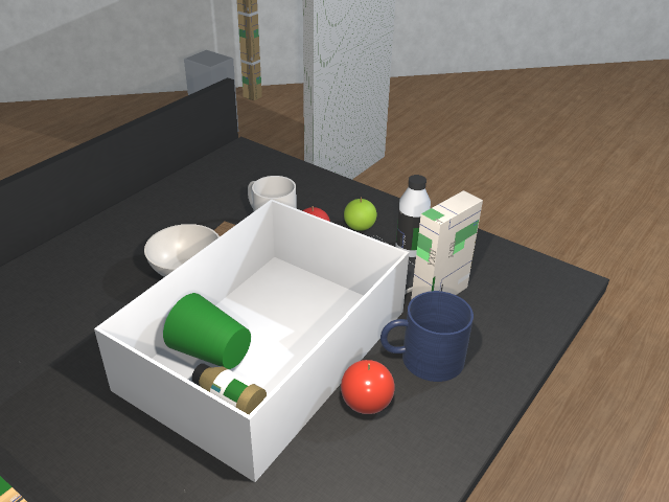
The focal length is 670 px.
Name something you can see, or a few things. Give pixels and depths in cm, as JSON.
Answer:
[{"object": "bowl", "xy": [177, 246], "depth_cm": 118.7}, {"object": "bottle", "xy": [229, 387], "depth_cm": 89.0}, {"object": "mug", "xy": [429, 346], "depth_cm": 93.3}, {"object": "box", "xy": [446, 245], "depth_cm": 102.3}]

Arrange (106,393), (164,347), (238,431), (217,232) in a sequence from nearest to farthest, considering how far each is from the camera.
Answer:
1. (238,431)
2. (106,393)
3. (164,347)
4. (217,232)

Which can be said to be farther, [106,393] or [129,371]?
[106,393]

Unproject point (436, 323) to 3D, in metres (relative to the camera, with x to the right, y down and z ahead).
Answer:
(0.153, 0.109, 1.022)

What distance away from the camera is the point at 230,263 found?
1.081 metres

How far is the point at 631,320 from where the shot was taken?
2.294 meters

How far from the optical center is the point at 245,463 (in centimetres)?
82.1

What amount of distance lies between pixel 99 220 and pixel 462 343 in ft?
2.419

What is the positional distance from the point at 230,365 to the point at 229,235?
0.706 ft

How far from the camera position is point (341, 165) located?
2.868m

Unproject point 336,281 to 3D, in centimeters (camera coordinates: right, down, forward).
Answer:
(0.3, 5.2, 113.4)

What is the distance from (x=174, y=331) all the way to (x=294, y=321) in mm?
201

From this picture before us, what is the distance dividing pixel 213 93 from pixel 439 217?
694 millimetres

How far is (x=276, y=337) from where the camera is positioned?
103.1 centimetres

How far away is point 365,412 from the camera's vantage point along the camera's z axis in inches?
35.29

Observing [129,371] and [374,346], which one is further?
[374,346]

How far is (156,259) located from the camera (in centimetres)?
115.1

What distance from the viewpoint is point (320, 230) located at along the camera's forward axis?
1.093 m
